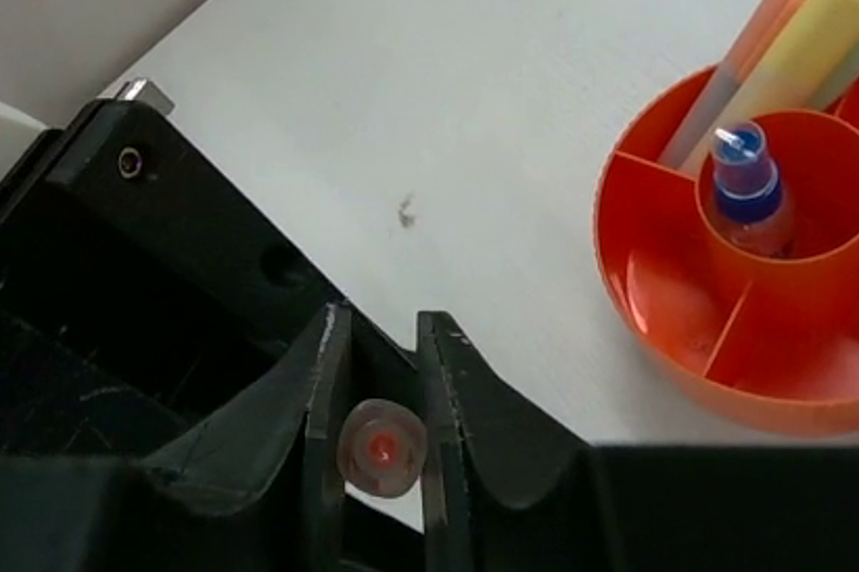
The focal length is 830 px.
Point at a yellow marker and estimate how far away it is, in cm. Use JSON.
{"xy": [845, 1], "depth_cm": 28.2}
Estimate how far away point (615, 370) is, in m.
0.406
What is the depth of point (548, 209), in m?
0.457
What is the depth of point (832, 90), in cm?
31.5
